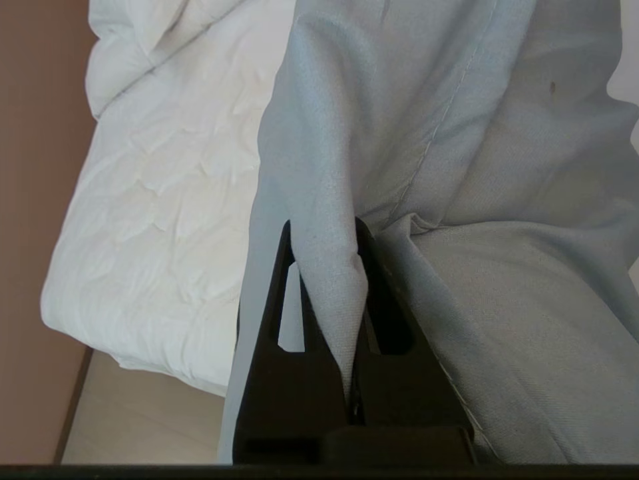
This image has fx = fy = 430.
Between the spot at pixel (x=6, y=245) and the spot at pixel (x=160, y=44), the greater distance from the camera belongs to the spot at pixel (x=6, y=245).
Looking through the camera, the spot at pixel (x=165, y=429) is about 179 cm away.
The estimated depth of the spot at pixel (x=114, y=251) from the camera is 118 cm.
